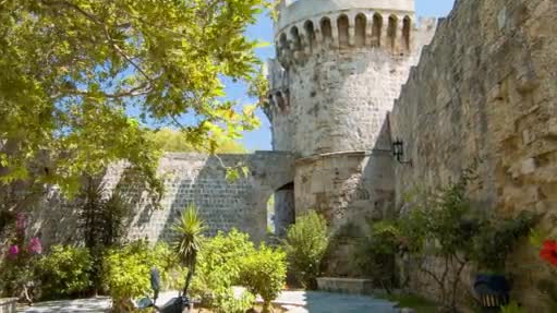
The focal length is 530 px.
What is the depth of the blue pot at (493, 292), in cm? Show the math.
Opposite edges: (474, 289), (509, 289)
Actual span ≈ 31.6 cm
Span in the image = 509 − 474 = 35 px
Distance from the camera = focal length × actual span / span in the image = 530 × 31.6 / 35 = 478.5 cm
